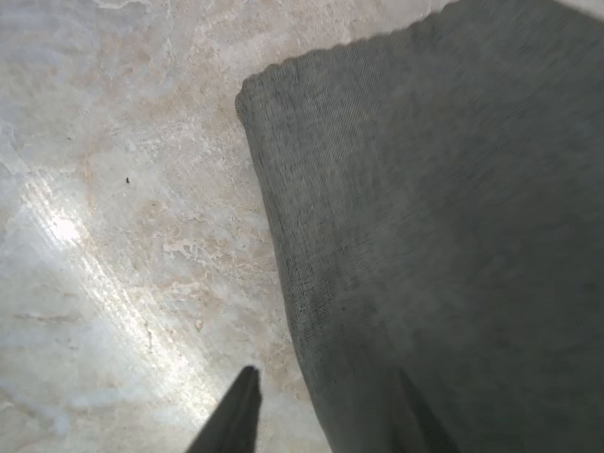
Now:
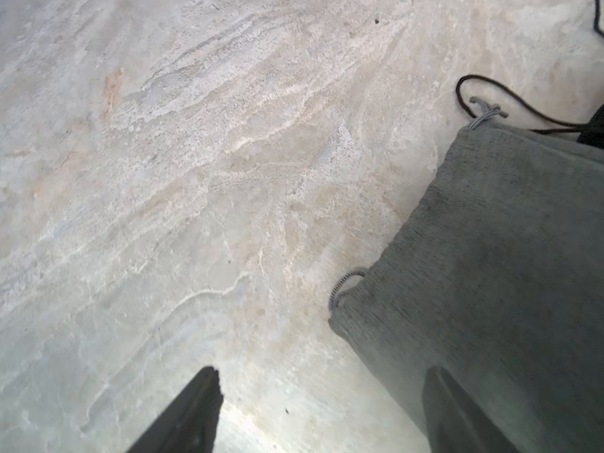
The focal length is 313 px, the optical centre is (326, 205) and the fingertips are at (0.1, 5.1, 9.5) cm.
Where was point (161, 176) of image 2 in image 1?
out of view
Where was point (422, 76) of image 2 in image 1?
out of view
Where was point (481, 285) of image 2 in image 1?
[423, 135]
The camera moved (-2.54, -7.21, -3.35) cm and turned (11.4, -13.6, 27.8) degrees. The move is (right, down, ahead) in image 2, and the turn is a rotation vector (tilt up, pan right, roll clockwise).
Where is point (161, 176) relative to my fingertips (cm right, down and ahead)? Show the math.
Same point in image 1: out of view, so can't triangulate
Estimated depth ≈ 28.1 cm
Right of the camera ≈ -14.7 cm
Down from the camera ≈ -2.4 cm
Offset = (right, down, depth) - fingertips = (-14.7, -2.4, 28.1) - (0.1, 5.1, 9.5) = (-14.8, -7.5, 18.6) cm
Is that point where the fingertips would close? no
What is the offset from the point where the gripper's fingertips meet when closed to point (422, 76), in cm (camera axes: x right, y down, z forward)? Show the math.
Same point in image 1: out of view, so can't triangulate
Estimated depth ≈ 28.3 cm
Right of the camera ≈ 8.8 cm
Down from the camera ≈ -10.9 cm
Offset = (right, down, depth) - fingertips = (8.8, -10.9, 28.3) - (0.1, 5.1, 9.5) = (8.7, -16.0, 18.8) cm
Is that point where the fingertips would close? no
